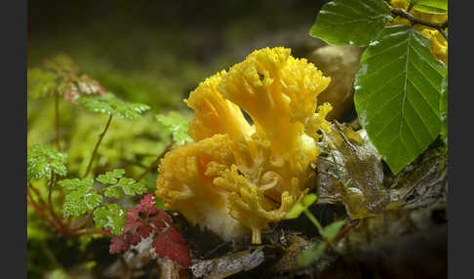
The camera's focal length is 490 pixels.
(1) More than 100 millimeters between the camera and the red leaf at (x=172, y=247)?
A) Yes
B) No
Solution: A) Yes
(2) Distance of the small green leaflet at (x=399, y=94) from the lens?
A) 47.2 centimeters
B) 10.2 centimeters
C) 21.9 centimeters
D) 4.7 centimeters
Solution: C) 21.9 centimeters
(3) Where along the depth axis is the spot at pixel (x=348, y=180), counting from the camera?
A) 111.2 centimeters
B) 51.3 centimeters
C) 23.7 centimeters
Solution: C) 23.7 centimeters
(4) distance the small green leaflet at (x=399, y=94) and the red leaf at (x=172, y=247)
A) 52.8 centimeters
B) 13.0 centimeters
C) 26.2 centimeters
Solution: B) 13.0 centimeters
